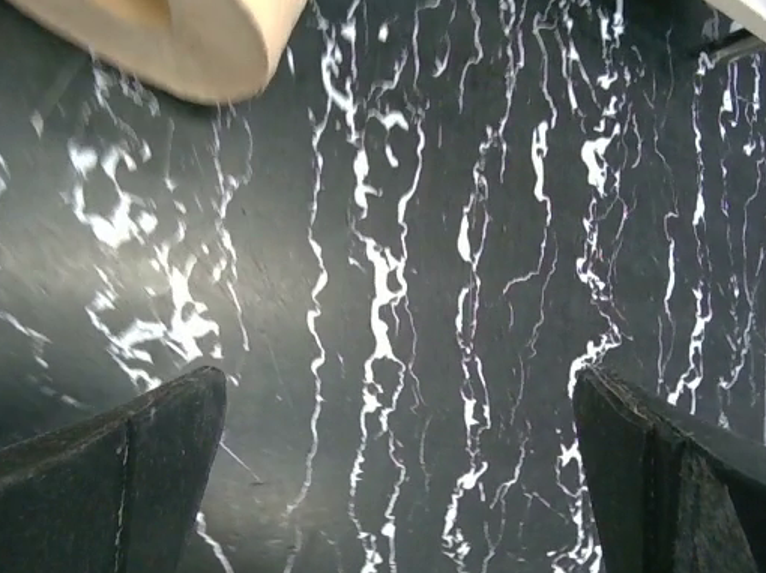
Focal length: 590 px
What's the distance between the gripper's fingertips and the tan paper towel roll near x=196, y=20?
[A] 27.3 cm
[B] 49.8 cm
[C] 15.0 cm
[C] 15.0 cm
